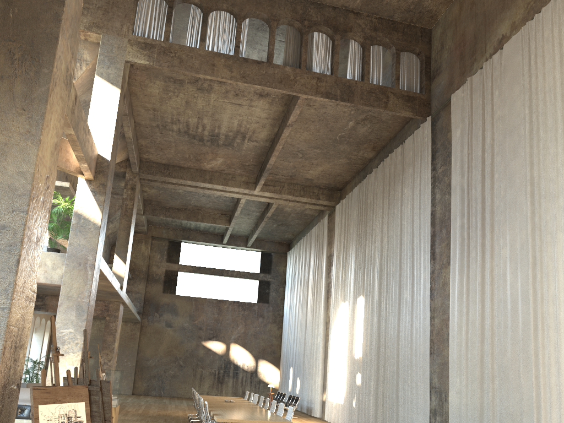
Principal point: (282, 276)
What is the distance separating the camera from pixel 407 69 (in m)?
13.7

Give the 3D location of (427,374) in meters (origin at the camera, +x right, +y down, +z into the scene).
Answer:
(3.47, 2.34, 11.56)

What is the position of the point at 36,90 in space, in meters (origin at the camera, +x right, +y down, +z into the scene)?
(-2.09, -1.59, 4.13)

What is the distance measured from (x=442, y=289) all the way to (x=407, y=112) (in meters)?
4.95

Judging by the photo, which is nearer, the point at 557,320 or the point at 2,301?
the point at 2,301

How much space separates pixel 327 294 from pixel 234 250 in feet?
124

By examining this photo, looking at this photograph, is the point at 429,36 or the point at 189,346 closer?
the point at 429,36

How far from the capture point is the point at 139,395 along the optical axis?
84.5ft

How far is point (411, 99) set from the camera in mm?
13110

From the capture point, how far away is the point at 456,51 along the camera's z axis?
12.1m

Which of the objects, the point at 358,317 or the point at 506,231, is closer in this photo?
the point at 506,231

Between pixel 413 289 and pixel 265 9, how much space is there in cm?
829

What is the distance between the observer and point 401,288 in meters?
13.3

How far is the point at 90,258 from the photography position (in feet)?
34.7

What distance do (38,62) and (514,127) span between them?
846 cm

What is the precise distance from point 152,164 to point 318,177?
646 centimetres

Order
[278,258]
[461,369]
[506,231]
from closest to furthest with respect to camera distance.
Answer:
[506,231]
[461,369]
[278,258]

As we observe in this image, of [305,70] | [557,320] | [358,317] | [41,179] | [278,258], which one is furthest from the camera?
[278,258]

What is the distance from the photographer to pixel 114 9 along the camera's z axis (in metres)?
11.7

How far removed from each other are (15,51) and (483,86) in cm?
949

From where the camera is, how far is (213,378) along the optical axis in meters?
27.0

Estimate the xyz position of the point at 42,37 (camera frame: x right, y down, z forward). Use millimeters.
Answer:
(-2089, -2089, 4216)

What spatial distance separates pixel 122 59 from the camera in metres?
11.5
